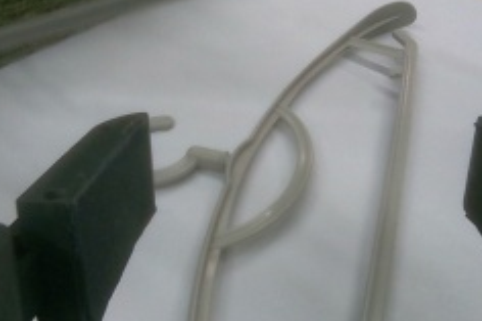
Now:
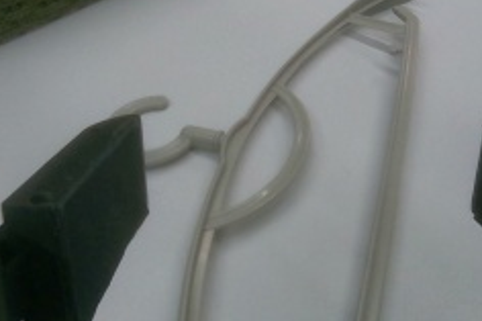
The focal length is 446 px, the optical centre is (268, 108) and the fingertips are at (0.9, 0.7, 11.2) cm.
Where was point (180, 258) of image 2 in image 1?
[187, 277]
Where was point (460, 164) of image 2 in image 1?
[458, 184]
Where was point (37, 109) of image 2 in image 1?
[45, 127]
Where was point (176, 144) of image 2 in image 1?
[182, 163]
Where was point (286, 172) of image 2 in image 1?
[290, 192]
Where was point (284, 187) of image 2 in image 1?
[288, 207]
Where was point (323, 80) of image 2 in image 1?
[325, 102]
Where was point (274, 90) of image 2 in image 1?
[277, 112]
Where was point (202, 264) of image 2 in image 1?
[209, 279]
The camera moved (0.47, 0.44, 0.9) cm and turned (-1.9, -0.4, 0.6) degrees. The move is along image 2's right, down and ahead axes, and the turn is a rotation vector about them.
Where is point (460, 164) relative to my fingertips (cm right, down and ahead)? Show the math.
Match in image 1: (458, 184)
Lens distortion: small
Without the rotation = (458, 184) rotated by (1.9, 0.4, -0.6) degrees = (461, 167)
Disparity in y = 167 - 164 = 3 px, too small to triangulate
Depth: about 27.1 cm
Right of the camera = (x - centre x) * depth / focal length = (460 - 268) * 27.1 / 446 = 11.7 cm
Down from the camera = (y - centre y) * depth / focal length = (164 - 108) * 27.1 / 446 = 3.4 cm
Offset = (right, down, depth) - fingertips = (11.7, 3.4, 27.1) - (0.9, 0.7, 11.2) = (10.8, 2.7, 15.9) cm
Between the fingers? no
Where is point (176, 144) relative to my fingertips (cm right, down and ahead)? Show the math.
Match in image 1: (182, 163)
Lens distortion: small
Without the rotation = (182, 163) rotated by (1.9, 0.4, -0.6) degrees = (186, 149)
Disparity in x = 186 - 176 = 10 px
Pixels from centre = 186 - 268 = -82 px
Depth = (focal length * move right - pixels from centre * move ahead) / disparity = (446 * 0.47 - (-82) * 0.9) / 10 = (209.62 - (-73.8)) / 10 = 283.42 / 10 = 28.3 cm
Right of the camera = (x - centre x) * depth / focal length = (176 - 268) * 28.3 / 446 = -5.8 cm
Down from the camera = (y - centre y) * depth / focal length = (144 - 108) * 28.3 / 446 = 2.3 cm
Offset = (right, down, depth) - fingertips = (-5.8, 2.3, 28.3) - (0.9, 0.7, 11.2) = (-6.7, 1.6, 17.1) cm
Between the fingers? no
